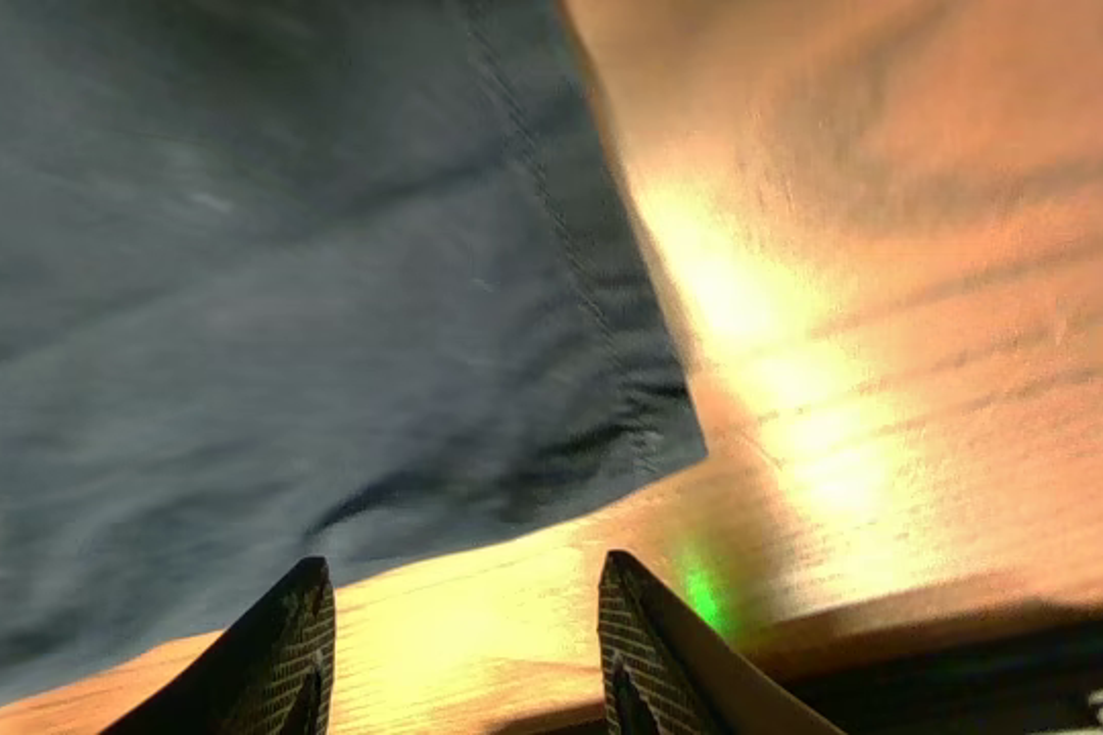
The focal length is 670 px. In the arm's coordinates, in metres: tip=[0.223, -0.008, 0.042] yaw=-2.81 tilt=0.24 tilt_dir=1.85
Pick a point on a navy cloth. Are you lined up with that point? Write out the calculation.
Navy cloth: at (237, 319)
Where the gripper would land: (466, 360)
Offset right in the image: about -0.046 m
Offset up in the image: about 0.011 m
Image right, in the arm's axes = (cos(yaw), sin(yaw)) = (cos(-2.81), sin(-2.81)) = (-0.946, -0.326)
Image up, in the arm's axes = (-sin(yaw), cos(yaw)) = (0.326, -0.946)
Move = offset right * image right + offset up * image up = -0.046 * (-0.946, -0.326) + 0.011 * (0.326, -0.946) = (0.047, 0.005) m
Target = tip + move = (0.223, -0.008) + (0.047, 0.005) = (0.270, -0.003) m
Distance to move = sqrt(0.047^2 + 0.005^2) = 0.047 m
Lined up (within 0.02 m)? 0.047 >= 0.02, so no
